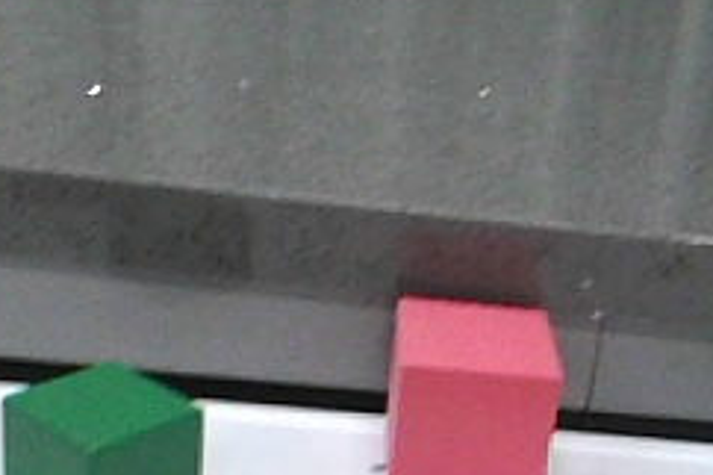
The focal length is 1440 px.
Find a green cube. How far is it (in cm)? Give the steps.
Location: (101, 441)
Edge pixels: (4, 466), (198, 466)
Span in pixels = 198 − 4 = 194 px
Actual span ≈ 6.3 cm
Distance = focal length × actual span / span in pixels = 1440 × 6.3 / 194 = 46.8 cm
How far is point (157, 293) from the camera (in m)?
0.577
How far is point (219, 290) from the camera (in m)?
0.577
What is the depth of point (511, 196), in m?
0.592
